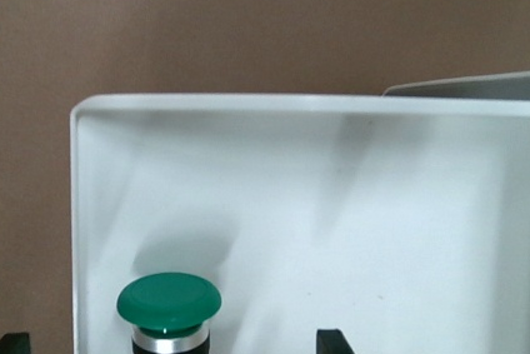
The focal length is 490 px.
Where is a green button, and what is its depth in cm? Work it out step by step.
Pixel: (170, 302)
Edges: (118, 303), (220, 303)
Apparent span = 220 - 118 = 102 px
Physical span ≈ 3.7 cm
Depth = focal length × physical span / apparent span = 490 × 3.7 / 102 = 17.8 cm
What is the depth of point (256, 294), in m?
0.204
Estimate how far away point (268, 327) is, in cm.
20.8
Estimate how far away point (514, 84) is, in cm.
19.2
